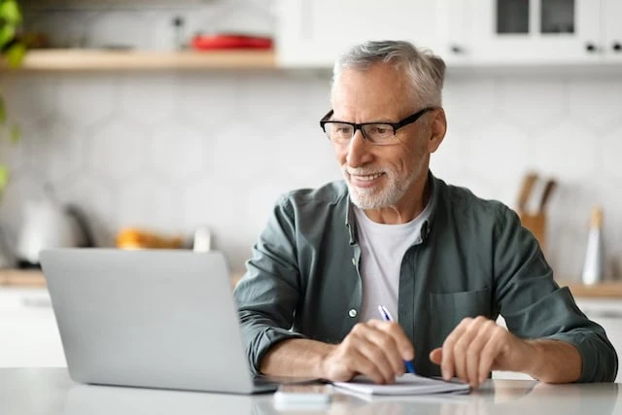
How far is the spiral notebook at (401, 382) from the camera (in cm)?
167.7
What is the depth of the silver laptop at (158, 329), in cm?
163.4
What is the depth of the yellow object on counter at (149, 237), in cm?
383.8
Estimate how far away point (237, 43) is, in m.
3.725
